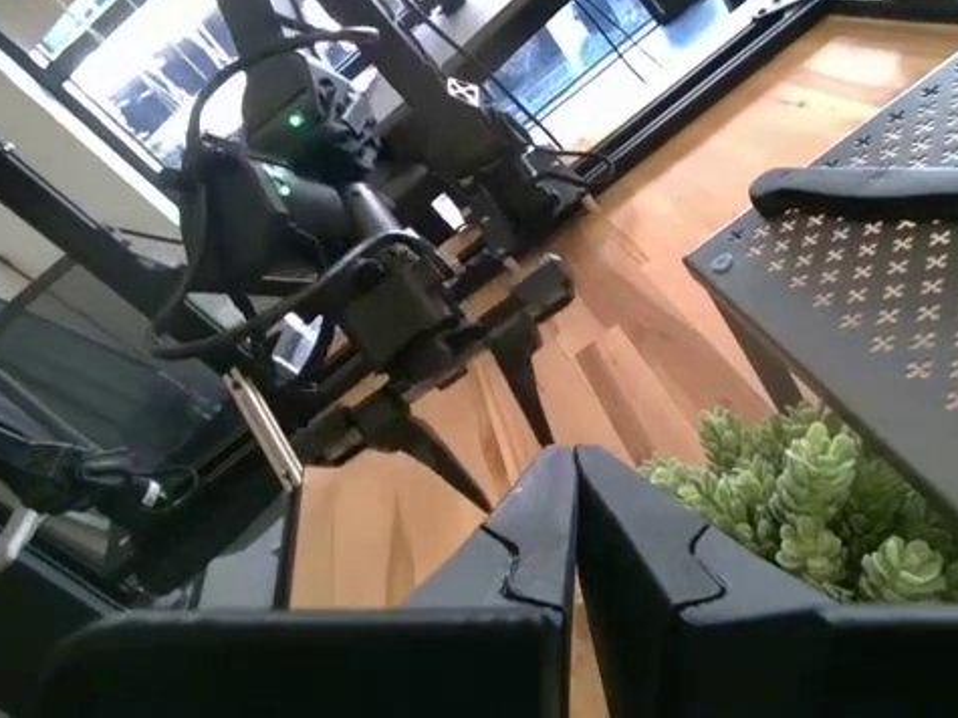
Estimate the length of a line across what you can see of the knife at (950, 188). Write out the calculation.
Physical size ≈ 1.7 cm
Edges: (950, 168), (950, 220)
Size in pixels = 220 − 168 = 52 px
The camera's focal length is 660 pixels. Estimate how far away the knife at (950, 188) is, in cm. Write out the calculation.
Depth = focal length × physical size / size in pixels = 660 × 1.7 / 52 = 21.6 cm
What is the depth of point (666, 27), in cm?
323.0
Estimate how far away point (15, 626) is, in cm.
228.4
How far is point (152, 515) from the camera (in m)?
0.807
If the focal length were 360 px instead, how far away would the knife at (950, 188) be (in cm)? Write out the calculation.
Depth = focal length × physical size / size in pixels = 360 × 1.7 / 52 = 11.8 cm
